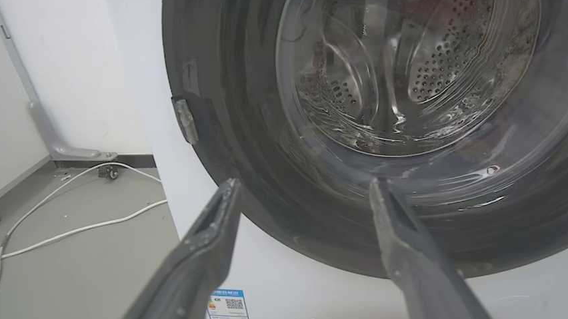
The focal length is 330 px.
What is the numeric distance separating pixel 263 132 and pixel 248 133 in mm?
16

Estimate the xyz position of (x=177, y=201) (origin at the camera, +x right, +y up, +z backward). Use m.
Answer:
(-0.130, -0.052, -0.413)

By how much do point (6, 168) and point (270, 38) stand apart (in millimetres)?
1033

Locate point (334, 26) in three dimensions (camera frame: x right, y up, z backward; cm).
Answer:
(5.1, 13.5, -33.2)

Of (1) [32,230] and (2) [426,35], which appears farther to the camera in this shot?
(1) [32,230]

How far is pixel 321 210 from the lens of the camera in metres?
0.377

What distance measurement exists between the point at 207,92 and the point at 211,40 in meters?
0.047

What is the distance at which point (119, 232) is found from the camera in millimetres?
891

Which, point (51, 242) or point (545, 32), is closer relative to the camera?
point (545, 32)

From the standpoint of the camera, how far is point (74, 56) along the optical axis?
90.6cm

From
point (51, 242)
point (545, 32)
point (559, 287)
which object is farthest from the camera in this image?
point (51, 242)

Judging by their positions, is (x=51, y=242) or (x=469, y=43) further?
(x=51, y=242)

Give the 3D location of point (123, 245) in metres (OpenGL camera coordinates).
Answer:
(-0.399, -0.216, -0.848)

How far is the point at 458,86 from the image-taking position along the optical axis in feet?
1.175

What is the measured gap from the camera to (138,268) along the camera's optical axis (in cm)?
77.2

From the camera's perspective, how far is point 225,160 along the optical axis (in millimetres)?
343

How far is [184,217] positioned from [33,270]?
25.23 inches

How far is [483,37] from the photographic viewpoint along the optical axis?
32.6cm

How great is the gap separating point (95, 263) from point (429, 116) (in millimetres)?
807

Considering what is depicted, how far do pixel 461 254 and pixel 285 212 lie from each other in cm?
21.5

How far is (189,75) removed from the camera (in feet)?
0.985

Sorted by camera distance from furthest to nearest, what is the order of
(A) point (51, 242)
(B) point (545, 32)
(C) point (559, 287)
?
(A) point (51, 242) > (C) point (559, 287) > (B) point (545, 32)

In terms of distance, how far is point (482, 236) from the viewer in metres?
0.357
